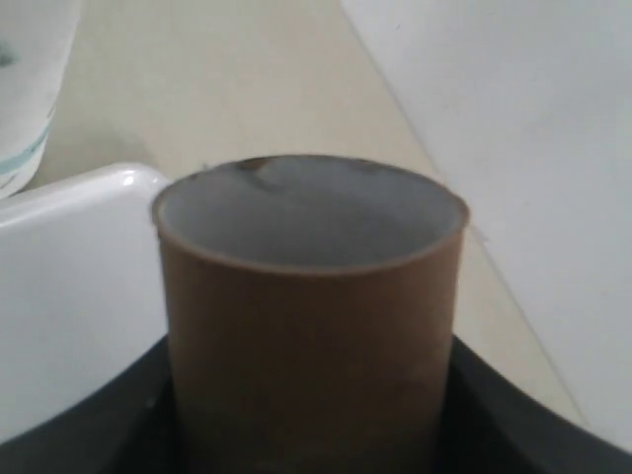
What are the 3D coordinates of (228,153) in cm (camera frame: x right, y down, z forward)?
(-6.6, -4.8, 37.1)

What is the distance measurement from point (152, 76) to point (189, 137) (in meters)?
0.052

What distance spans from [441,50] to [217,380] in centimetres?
43.6

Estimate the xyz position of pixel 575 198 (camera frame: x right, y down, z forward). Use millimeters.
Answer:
(220, -15, 416)

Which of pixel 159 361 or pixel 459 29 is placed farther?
pixel 459 29

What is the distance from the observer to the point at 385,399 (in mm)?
75

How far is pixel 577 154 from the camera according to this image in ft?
1.312

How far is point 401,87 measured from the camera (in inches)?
19.48

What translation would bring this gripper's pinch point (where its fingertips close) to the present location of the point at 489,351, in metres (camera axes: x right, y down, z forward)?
(0.160, 0.091, 0.328)

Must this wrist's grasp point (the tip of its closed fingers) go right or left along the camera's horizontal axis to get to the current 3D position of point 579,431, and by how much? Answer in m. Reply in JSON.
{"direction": "right", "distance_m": 0.039}

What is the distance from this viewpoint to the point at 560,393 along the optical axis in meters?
0.481

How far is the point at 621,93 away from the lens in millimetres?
361

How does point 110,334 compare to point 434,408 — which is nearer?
point 434,408

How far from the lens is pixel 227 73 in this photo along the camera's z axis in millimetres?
396

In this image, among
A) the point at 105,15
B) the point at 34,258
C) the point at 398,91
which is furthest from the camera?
the point at 398,91

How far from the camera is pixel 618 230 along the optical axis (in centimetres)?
40.0

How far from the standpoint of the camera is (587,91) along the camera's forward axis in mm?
377

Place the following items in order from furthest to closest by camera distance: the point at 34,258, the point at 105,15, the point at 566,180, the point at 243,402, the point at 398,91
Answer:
the point at 398,91, the point at 566,180, the point at 105,15, the point at 34,258, the point at 243,402

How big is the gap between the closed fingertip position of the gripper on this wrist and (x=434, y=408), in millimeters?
39

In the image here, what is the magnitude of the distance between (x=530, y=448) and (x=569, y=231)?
0.414 m

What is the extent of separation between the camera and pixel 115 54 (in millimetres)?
349

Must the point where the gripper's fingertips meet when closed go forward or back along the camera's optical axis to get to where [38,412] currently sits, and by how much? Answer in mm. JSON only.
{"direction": "forward", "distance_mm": 135}

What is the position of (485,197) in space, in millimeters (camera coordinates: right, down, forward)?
(166, -19, 477)

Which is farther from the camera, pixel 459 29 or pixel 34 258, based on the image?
pixel 459 29

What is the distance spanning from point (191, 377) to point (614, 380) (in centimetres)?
49.6

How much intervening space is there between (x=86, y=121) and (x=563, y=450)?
0.328m

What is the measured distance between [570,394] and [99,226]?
462mm
